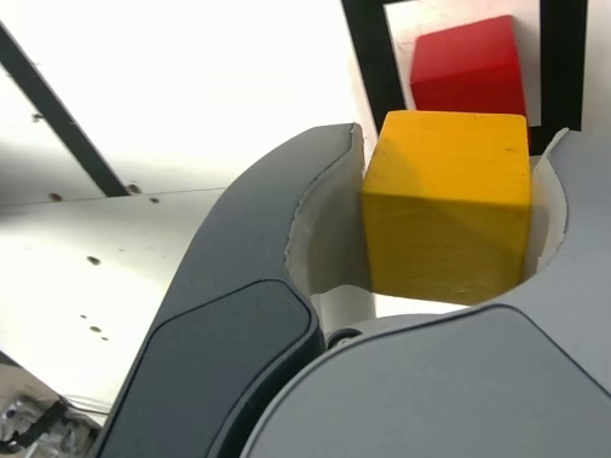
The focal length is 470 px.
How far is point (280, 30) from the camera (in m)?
0.212
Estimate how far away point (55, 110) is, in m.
0.264
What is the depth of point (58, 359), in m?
0.496
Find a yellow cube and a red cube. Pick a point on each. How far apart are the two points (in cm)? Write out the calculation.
Yellow cube: pixel (445, 192), depth ≈ 10.3 cm
Red cube: pixel (465, 65), depth ≈ 17.3 cm
Gap across the image ≈ 4.8 cm
Depth gap = 17.3 - 10.3 = 7.0 cm
Straight-line distance = sqrt(gap across the image^2 + depth gap^2) = sqrt(4.8^2 + 7.0^2) = 8.5 cm
